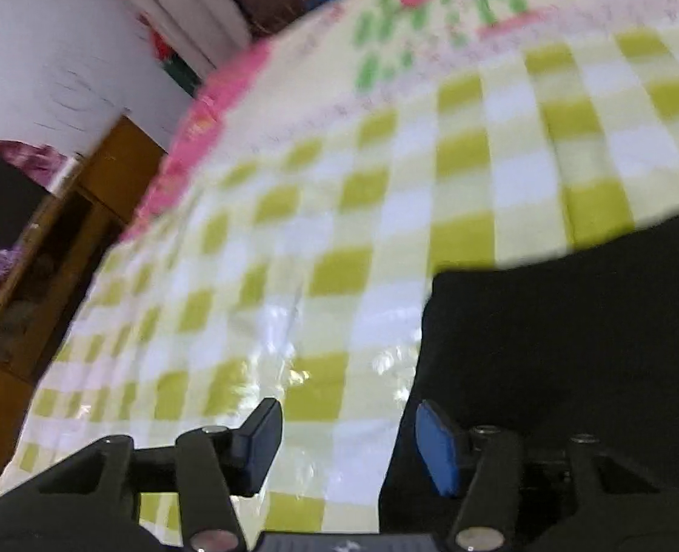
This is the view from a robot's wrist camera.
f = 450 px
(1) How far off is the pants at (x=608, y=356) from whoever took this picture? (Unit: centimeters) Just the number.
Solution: 18.9
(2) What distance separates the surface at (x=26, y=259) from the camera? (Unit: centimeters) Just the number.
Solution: 114.5
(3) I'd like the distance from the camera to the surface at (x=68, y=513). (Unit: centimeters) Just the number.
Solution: 5.3
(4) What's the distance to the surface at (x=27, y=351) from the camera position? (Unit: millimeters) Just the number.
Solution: 1071
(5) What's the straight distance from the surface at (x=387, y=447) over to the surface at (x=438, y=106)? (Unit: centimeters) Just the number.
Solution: 37.3
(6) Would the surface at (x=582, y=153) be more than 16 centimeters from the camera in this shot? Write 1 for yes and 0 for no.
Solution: 1
